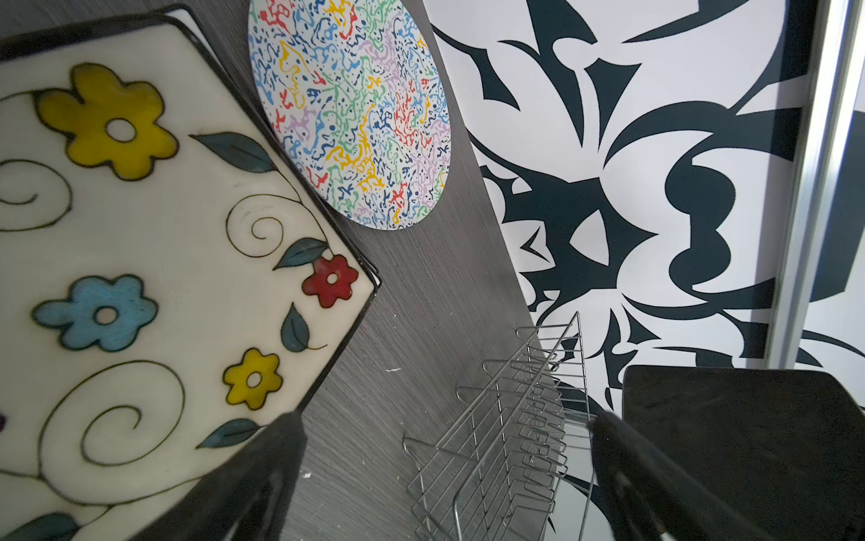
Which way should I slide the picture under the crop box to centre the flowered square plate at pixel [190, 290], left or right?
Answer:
Right
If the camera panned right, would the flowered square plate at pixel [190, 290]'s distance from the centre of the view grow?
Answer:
Yes
